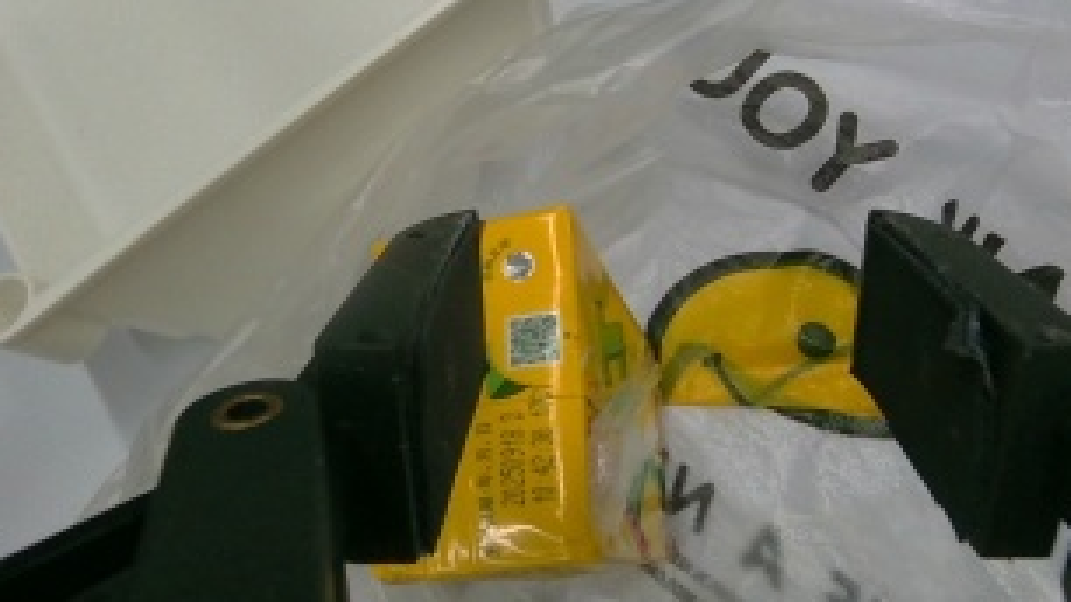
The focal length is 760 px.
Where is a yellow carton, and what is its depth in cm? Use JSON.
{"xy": [554, 498], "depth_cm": 12.4}
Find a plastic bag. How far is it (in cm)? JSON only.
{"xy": [736, 113], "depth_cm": 25.3}
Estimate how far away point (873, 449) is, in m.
0.217
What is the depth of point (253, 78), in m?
0.306
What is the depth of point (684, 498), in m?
0.223
